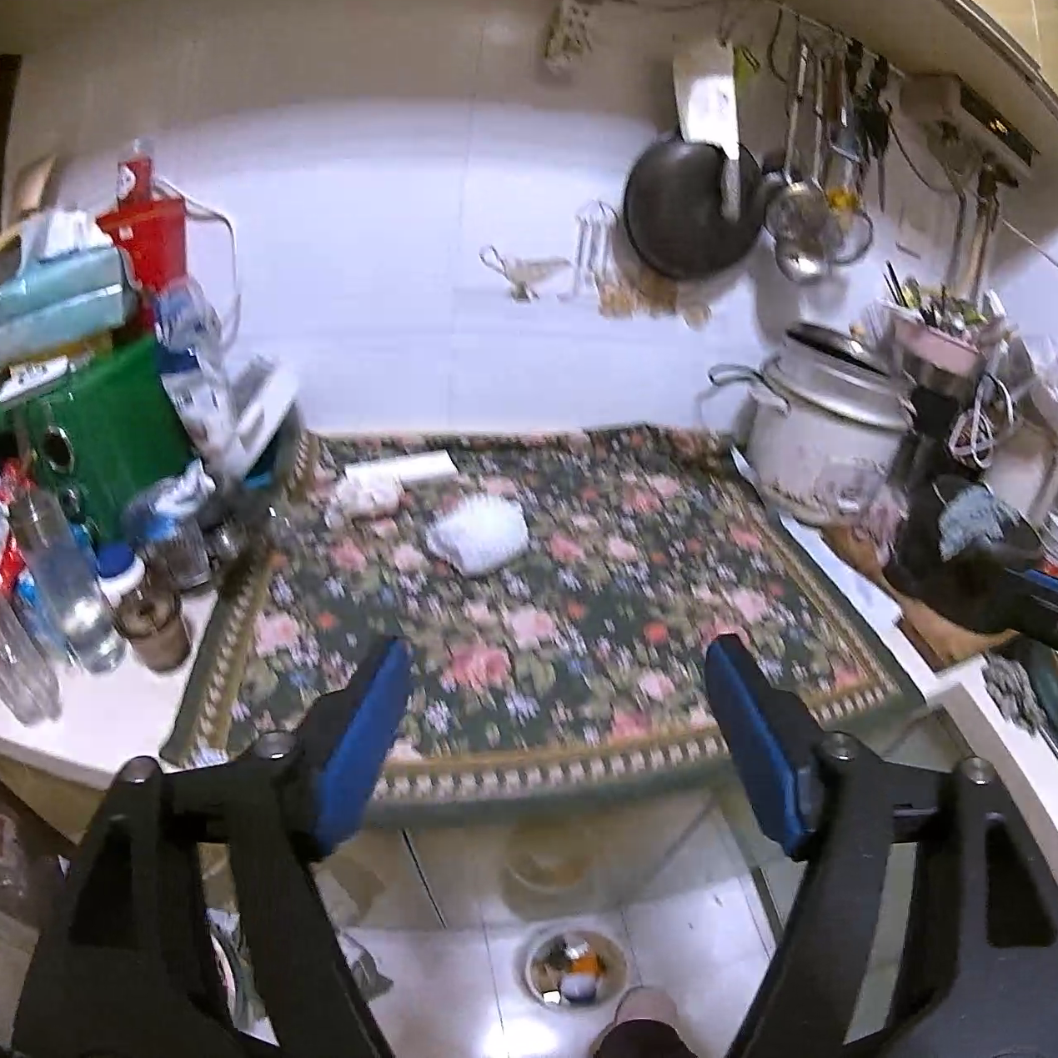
Query: From the viewpoint of the camera, is the pinkish scrap to the right or left of the floral cloth at pixel (559,642)?
[a] left [b] right
Result: [a] left
Query: Measured from the camera's view, what's the offset of the floral cloth at pixel (559,642) from the crumpled white paper wad at pixel (479,538) in left/right, up/down and forward/back?
[a] left by 3.6 inches, then up by 4.3 inches, then back by 2.3 inches [b] right by 3.6 inches, then down by 4.3 inches, then back by 2.3 inches [c] left by 3.6 inches, then down by 4.3 inches, then back by 2.3 inches [d] right by 3.6 inches, then up by 4.3 inches, then back by 2.3 inches
Result: [b] right by 3.6 inches, then down by 4.3 inches, then back by 2.3 inches
Query: Would the crumpled white paper wad turn out too wide for fingers spreading to 10 inches?
[a] No [b] Yes
Result: [a] No
